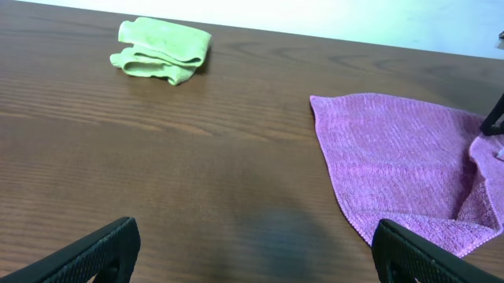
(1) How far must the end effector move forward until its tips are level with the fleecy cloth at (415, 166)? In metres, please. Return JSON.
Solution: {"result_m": 0.198}
